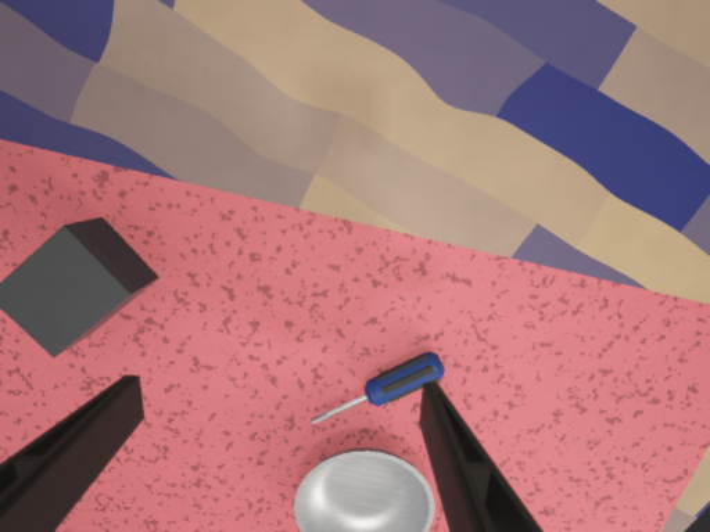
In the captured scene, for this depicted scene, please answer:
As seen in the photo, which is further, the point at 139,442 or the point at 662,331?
the point at 139,442

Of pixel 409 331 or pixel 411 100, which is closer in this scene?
pixel 411 100

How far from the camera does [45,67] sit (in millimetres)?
176

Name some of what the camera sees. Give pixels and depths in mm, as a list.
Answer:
- bowl (364, 495): 233 mm
- screwdriver (394, 383): 201 mm
- block (74, 284): 175 mm

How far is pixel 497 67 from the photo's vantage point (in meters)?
0.175

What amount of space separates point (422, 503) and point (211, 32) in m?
0.270

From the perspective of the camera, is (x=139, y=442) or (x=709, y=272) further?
(x=139, y=442)

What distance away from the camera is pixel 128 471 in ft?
0.770

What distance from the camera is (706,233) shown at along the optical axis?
19.5 cm

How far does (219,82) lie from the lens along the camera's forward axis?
0.178 meters

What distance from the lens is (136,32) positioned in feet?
0.566

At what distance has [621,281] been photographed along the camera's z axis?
20.2cm

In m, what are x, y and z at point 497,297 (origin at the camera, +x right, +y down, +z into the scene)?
(0.076, 0.017, 0.204)

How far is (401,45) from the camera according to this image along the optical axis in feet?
0.568

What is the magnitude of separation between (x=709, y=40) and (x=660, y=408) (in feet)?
0.625

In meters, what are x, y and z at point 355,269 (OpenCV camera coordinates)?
(0.000, 0.002, 0.201)

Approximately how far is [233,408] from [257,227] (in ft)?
0.353

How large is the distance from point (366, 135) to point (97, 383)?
20.3 centimetres
